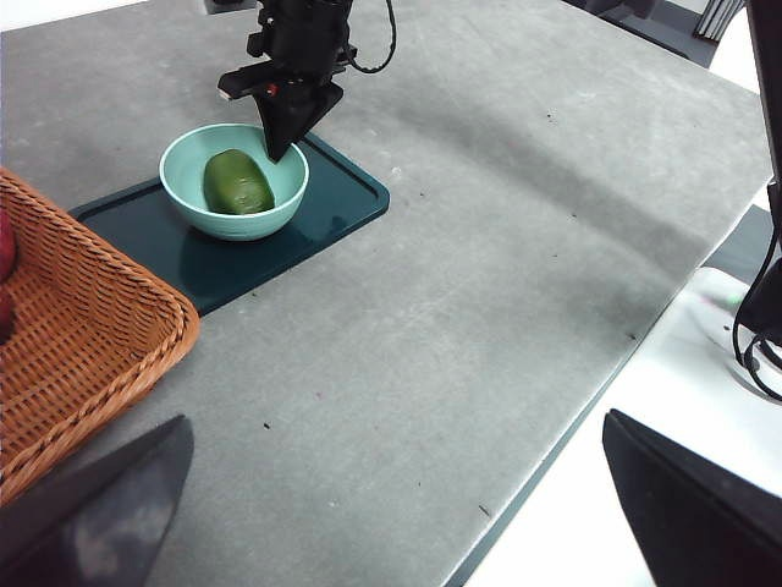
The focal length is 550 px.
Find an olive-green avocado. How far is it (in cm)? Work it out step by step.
Position in the image: (237, 181)
Endpoints: (203, 182), (266, 182)
Span in the image = 266 - 203 = 63 px
Physical span ~ 5.6 cm
Depth = focal length * physical span / span in the image = 550 * 5.6 / 63 = 48.9 cm
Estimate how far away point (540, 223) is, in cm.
57.6
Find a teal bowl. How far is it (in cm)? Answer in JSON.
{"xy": [262, 220], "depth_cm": 46.5}
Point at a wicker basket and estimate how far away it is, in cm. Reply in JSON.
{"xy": [72, 318], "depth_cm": 42.4}
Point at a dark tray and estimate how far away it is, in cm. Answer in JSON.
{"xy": [330, 208], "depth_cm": 54.6}
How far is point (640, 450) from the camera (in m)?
0.10
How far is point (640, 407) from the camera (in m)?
0.44
